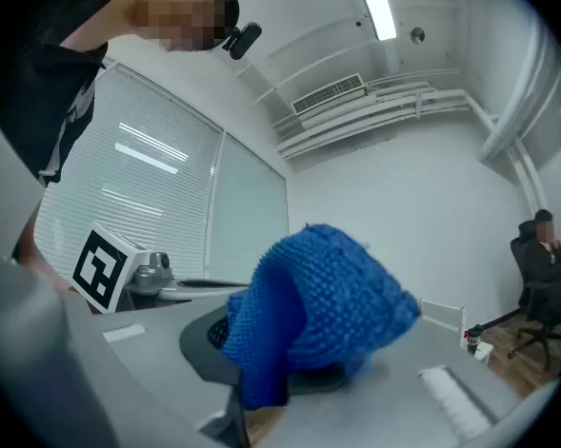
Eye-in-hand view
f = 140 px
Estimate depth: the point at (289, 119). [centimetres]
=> 180.6 centimetres
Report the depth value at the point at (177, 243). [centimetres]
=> 74.5 centimetres
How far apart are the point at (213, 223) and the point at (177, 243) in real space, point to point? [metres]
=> 0.298 metres
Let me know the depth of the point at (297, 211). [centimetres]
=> 196.0 centimetres
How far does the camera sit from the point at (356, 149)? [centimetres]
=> 172.1 centimetres
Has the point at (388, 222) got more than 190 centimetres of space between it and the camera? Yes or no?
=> No
